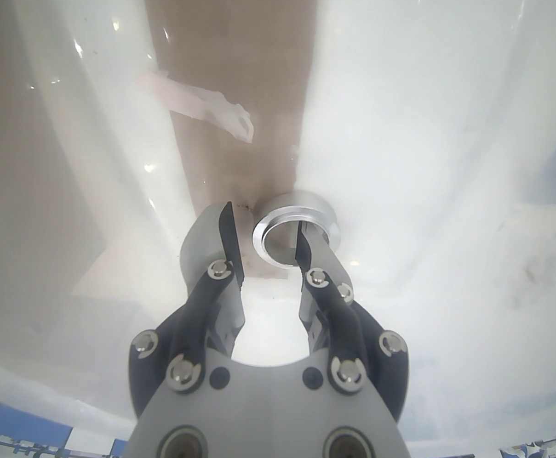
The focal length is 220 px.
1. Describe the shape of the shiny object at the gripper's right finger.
It is a round ring with an open middle.
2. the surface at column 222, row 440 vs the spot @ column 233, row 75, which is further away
the spot @ column 233, row 75
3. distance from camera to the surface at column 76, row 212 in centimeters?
~13.2 centimeters
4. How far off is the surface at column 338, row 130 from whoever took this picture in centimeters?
~9.9 centimeters
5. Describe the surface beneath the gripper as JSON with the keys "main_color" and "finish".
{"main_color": "white", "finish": "glossy"}
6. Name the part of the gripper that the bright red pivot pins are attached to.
The pins are silver, not red; they're on the finger linkages.
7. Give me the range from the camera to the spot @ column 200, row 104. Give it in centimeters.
~9.3 centimeters
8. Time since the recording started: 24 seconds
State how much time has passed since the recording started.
24 seconds have passed since the recording started.
